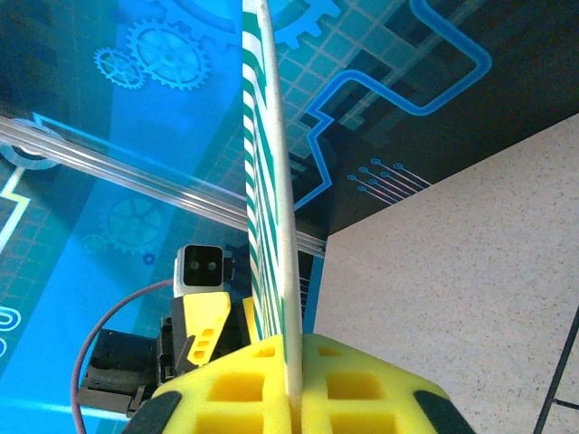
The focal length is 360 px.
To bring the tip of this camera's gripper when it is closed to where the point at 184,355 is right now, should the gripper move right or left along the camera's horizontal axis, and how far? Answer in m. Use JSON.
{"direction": "left", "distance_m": 0.082}

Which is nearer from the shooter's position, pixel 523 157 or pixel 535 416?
pixel 535 416

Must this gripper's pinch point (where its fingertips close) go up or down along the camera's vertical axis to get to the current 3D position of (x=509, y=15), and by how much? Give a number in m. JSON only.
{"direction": "up", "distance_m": 0.261}

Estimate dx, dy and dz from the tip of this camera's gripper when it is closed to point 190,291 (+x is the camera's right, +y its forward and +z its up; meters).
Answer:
(-0.098, 0.248, -0.034)

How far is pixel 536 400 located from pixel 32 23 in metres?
0.841

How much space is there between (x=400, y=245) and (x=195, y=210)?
51.1 cm

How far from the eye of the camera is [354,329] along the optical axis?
741 mm

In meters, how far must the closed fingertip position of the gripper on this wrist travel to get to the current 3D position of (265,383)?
0.028

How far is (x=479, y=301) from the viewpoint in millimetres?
508

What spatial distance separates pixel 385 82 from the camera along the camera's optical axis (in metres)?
0.498

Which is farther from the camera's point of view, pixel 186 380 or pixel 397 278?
pixel 397 278

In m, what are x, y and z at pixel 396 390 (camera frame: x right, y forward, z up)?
(0.019, 0.062, -0.030)

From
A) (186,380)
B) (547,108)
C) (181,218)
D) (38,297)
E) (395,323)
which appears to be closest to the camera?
(186,380)

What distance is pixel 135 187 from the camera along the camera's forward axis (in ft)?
2.813

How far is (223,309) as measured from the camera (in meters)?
0.263

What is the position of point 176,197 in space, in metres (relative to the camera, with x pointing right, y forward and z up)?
(-0.285, 0.886, 0.058)

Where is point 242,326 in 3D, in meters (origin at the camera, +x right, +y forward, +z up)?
(-0.046, 0.330, -0.099)

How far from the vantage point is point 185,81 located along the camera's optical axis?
1.874 ft

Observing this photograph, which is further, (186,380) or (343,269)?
(343,269)

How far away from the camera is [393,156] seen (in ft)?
2.092

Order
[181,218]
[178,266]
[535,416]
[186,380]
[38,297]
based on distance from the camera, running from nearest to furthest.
1. [186,380]
2. [178,266]
3. [535,416]
4. [38,297]
5. [181,218]

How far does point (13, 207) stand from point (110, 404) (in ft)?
1.976

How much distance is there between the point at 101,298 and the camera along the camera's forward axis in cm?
76.2

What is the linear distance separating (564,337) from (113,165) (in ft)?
2.922

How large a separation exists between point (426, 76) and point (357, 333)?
49.8cm

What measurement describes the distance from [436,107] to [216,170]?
0.475 m

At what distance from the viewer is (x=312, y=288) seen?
997mm
